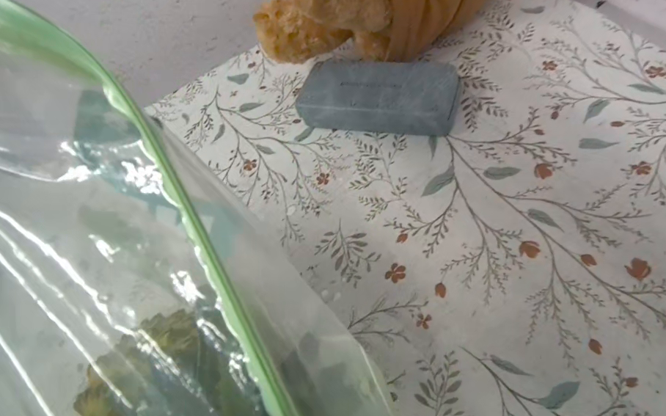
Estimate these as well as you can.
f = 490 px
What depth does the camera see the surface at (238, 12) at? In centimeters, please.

70.8

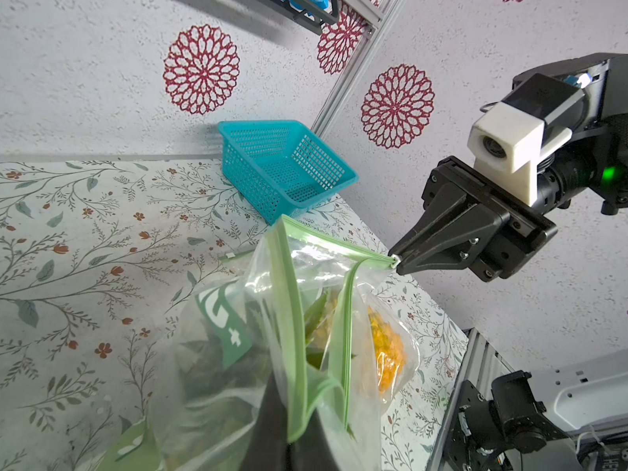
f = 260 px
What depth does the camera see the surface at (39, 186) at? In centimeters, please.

36.9

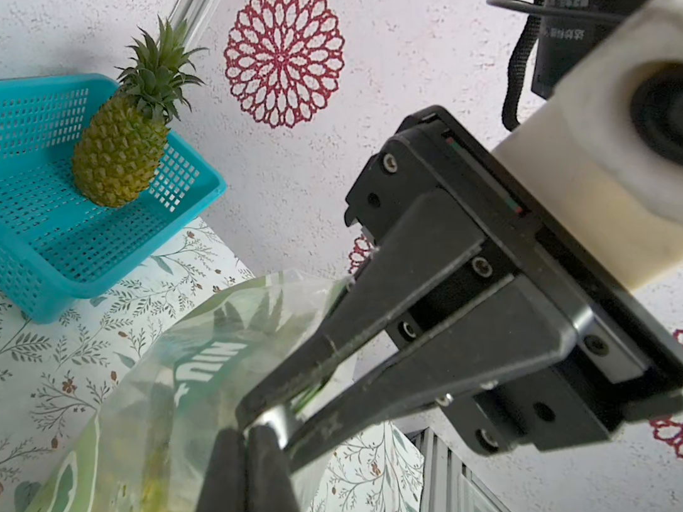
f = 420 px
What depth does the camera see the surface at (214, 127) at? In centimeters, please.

72.3

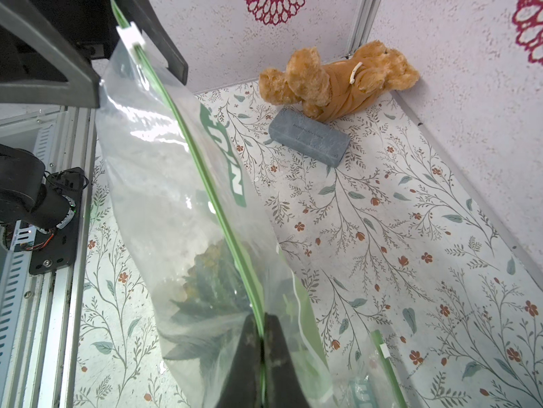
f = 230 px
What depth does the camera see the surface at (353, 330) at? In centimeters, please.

35.0

